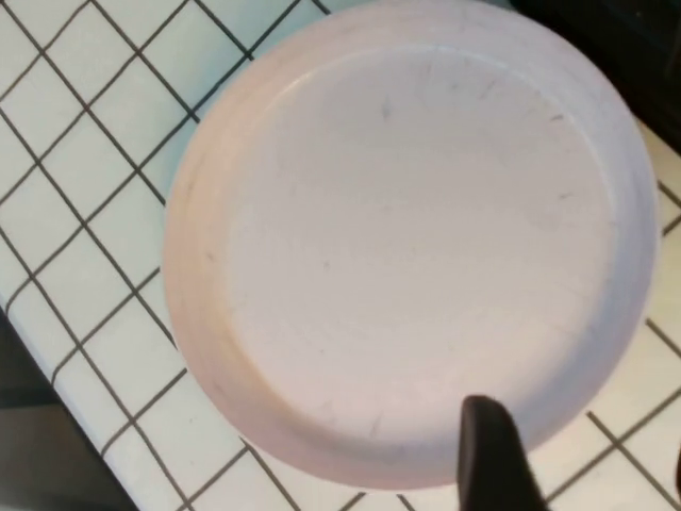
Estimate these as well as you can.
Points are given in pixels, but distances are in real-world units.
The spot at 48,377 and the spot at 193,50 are 200 mm apart.
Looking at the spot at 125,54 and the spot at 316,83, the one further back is the spot at 125,54.
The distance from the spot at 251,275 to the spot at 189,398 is 77 mm.
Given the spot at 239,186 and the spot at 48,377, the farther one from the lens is the spot at 48,377.
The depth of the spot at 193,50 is 346 mm.
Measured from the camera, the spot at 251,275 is 317 mm away.
